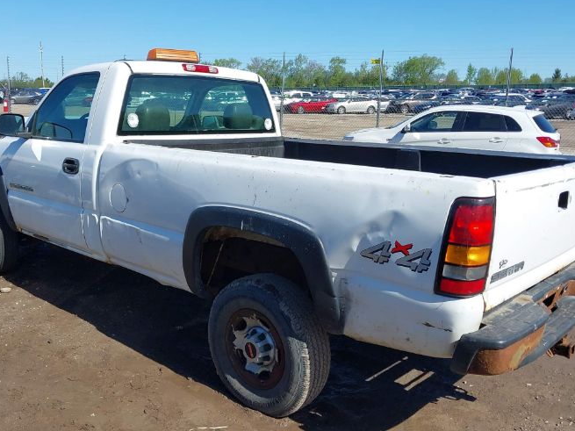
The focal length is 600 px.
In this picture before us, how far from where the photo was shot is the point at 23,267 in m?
6.04

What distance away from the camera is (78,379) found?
153 inches

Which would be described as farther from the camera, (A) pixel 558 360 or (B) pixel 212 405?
(A) pixel 558 360

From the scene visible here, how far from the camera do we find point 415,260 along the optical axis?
274 cm

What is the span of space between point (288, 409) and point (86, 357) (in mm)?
1636

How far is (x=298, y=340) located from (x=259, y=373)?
18.2 inches

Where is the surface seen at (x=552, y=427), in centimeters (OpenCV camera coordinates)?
(150, 120, 348)

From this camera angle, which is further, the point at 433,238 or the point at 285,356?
the point at 285,356

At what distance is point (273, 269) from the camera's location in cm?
371

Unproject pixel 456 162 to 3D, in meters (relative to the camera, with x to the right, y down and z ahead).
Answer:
(1.25, -0.39, 4.54)

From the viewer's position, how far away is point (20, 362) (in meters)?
4.10

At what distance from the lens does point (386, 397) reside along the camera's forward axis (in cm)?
381

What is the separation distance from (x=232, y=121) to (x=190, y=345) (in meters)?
1.95

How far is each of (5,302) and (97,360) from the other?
4.97ft

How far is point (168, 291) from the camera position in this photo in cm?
548

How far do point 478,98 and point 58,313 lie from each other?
37660 mm

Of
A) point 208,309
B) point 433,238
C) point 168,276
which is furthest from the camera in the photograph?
point 208,309

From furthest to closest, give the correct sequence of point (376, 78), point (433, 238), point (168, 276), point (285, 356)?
point (376, 78) → point (168, 276) → point (285, 356) → point (433, 238)

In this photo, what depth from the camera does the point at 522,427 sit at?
3.47 meters

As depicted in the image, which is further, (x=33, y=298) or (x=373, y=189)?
(x=33, y=298)

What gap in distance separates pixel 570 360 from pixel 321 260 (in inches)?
93.1

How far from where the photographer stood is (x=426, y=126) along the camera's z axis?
13.1 meters

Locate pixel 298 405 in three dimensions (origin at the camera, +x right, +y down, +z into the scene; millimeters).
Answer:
(57, 1048, 3343)
